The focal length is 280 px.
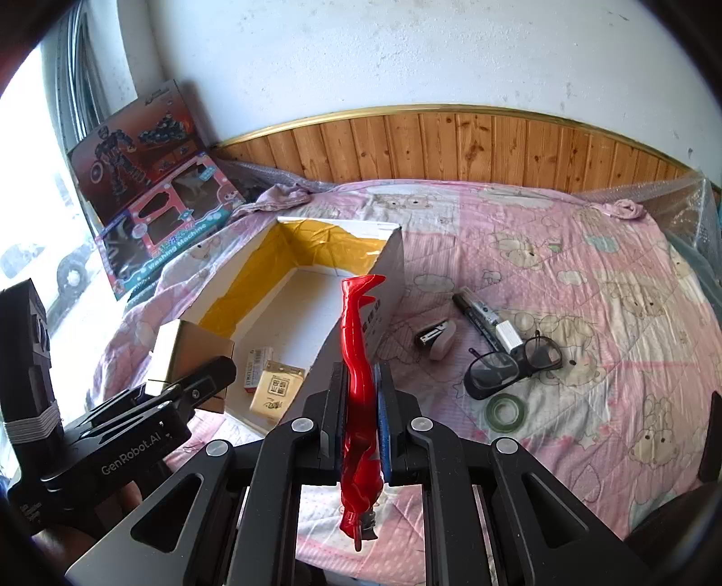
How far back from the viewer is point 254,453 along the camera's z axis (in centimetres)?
6.5

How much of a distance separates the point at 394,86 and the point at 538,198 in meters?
0.469

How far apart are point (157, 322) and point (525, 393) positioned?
675 millimetres

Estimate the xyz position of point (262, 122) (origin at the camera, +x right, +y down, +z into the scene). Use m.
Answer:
(-0.289, -0.538, 0.694)

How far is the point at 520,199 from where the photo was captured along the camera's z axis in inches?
23.58

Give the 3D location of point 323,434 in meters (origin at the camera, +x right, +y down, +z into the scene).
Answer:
(-0.009, 0.038, 0.070)

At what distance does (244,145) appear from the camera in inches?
29.99

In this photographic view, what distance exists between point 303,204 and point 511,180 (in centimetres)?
58.4

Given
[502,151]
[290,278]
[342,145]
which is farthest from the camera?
[342,145]

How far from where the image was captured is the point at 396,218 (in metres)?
0.611

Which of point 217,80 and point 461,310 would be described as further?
point 217,80

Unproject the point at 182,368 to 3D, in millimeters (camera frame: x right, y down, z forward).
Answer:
(-104, 41, 138)

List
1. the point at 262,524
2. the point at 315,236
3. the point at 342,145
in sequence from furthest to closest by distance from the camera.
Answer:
1. the point at 342,145
2. the point at 315,236
3. the point at 262,524

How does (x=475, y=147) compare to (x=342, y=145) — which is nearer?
(x=475, y=147)

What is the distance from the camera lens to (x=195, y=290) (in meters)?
0.566

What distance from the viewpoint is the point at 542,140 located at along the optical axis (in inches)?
19.77

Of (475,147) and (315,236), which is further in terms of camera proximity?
(475,147)

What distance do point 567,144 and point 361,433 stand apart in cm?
79.3

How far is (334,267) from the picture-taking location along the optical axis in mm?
488

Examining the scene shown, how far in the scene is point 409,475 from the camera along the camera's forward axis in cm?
6.0

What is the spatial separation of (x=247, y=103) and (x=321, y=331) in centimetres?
74.4

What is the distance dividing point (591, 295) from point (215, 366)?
1.754 ft

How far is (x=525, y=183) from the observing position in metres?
0.605
